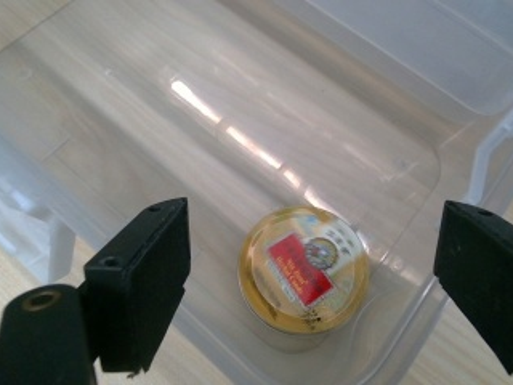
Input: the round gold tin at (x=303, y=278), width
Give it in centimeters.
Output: The real-world width of the round gold tin at (x=303, y=278) is close to 7.2 cm.
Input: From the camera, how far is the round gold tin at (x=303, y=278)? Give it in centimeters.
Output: In camera coordinates, the round gold tin at (x=303, y=278) has a depth of 18.9 cm.
